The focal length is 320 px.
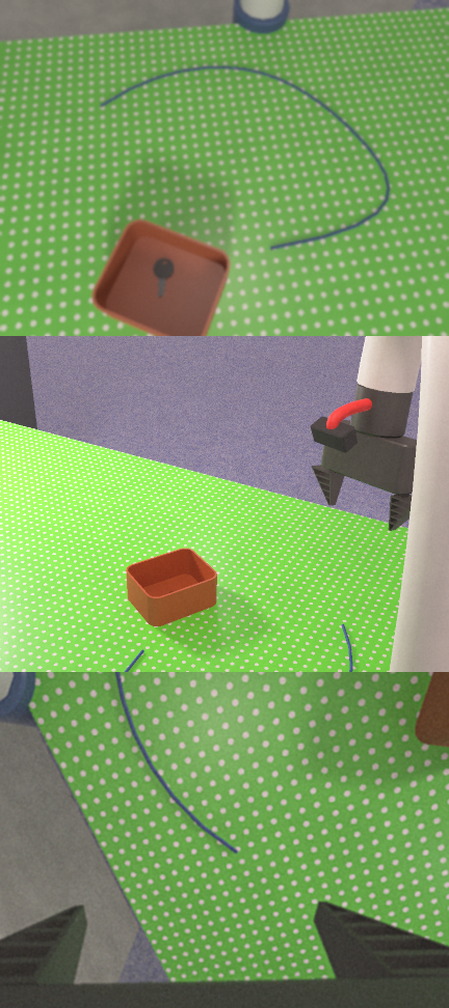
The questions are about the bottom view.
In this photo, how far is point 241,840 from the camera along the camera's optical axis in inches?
13.92

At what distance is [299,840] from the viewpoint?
357mm

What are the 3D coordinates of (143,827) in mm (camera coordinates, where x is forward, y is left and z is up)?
(343, 89, 12)

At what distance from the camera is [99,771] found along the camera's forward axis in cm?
32.6

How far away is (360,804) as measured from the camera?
351 mm

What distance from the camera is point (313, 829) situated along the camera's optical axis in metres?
0.355

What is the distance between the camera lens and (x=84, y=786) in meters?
0.328

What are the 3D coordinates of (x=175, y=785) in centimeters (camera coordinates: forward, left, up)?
(33.4, 5.3, 5.5)

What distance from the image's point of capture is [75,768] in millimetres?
323

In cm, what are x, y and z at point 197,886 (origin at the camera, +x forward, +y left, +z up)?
(36.4, 3.3, -5.4)

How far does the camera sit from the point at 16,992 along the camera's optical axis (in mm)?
63

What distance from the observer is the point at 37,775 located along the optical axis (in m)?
0.809
